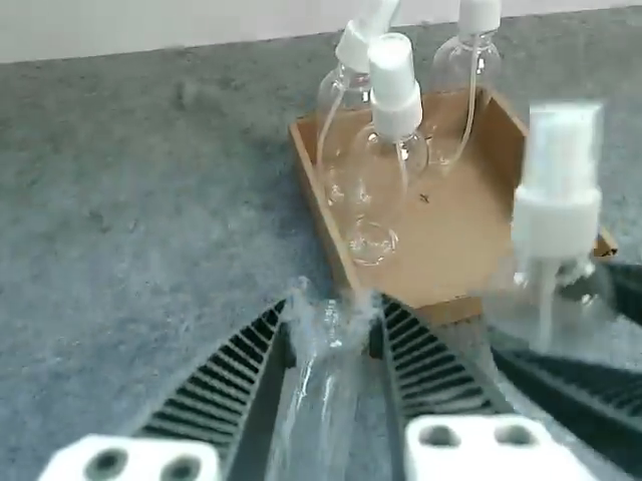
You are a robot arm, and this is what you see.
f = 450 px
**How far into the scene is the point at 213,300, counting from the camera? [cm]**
Estimated at 27.5cm.

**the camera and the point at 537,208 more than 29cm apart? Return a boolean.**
False

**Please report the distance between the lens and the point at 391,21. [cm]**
Its depth is about 21.7cm.

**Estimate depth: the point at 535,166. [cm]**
12.5cm.

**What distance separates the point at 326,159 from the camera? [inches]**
11.9in, roughly.

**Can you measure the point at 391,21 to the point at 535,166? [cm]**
roughly 12.7cm

